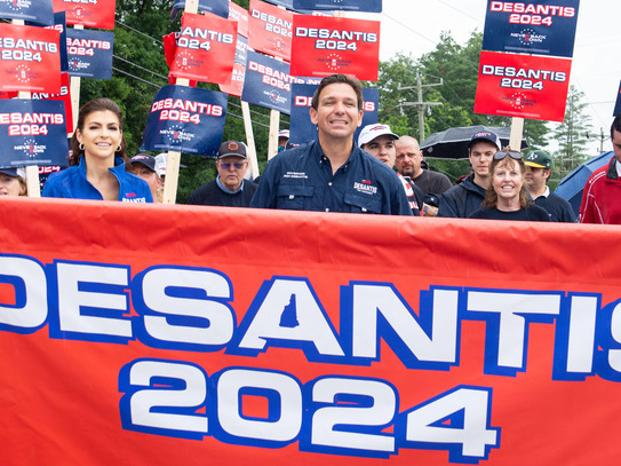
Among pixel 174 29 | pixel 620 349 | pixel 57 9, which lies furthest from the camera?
pixel 174 29

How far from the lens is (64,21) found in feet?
21.7

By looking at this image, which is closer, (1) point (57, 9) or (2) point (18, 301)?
(2) point (18, 301)

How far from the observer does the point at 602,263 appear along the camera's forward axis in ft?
7.80

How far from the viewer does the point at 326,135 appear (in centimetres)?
340

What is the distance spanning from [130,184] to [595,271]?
2.53m

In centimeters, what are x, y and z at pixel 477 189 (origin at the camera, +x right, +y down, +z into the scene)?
(124, -32, 518)

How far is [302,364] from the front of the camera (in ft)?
8.18

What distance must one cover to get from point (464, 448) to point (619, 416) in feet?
1.75

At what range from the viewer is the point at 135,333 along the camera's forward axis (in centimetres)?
258

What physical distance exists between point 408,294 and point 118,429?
1.19 meters

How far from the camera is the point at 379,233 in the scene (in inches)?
96.9

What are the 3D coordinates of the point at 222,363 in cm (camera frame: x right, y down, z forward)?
(-32, 47, 254)

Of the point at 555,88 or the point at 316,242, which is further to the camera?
the point at 555,88

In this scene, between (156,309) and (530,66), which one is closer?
(156,309)

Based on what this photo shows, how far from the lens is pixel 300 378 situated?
250cm

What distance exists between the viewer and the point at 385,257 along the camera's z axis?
2.46 metres

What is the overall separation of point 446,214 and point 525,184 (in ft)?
1.97

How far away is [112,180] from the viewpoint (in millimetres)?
3953

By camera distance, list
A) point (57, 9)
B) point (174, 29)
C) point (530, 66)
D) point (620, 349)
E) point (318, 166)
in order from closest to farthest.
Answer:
point (620, 349)
point (318, 166)
point (530, 66)
point (57, 9)
point (174, 29)

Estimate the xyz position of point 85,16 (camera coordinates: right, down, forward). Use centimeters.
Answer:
(-230, -221, 717)

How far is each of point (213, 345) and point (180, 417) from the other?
0.29 metres

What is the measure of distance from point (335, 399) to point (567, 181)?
6103 mm
